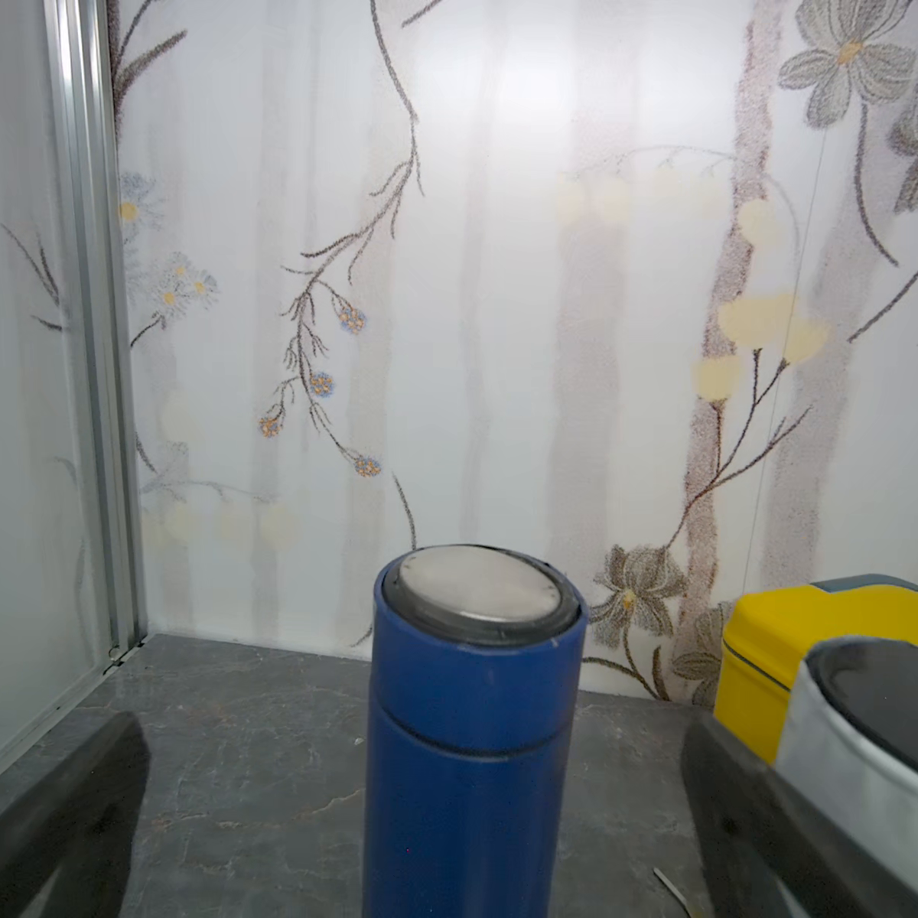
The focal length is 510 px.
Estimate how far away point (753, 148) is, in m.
0.399
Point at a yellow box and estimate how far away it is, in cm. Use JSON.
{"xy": [875, 607], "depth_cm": 29.3}
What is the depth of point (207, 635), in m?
0.518
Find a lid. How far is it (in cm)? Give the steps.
Pixel: (477, 594)
Opposite edges: (384, 581), (576, 609)
Size in pixels = √((576 - 384)² + (609 - 581)²) = 194 px
True size ≈ 5.5 cm
Depth = focal length × true size / size in pixels = 510 × 5.5 / 194 = 14.5 cm
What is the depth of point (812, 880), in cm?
6.3
